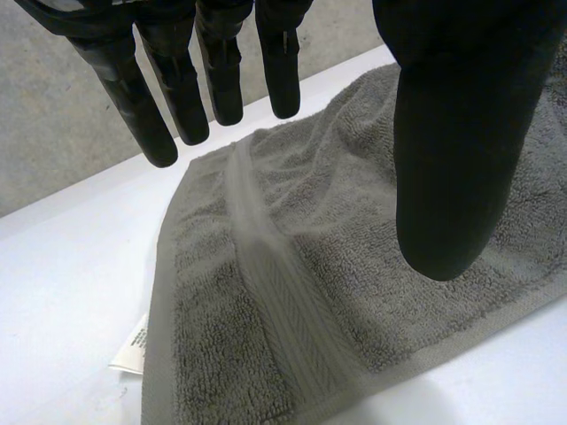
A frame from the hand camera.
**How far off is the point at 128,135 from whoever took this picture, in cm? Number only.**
66.4

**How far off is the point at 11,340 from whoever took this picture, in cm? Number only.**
29.2

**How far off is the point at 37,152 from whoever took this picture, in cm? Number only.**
61.3

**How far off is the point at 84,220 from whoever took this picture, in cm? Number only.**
46.1

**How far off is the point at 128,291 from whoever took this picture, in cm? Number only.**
30.2

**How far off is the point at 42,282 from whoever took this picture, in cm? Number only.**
35.8

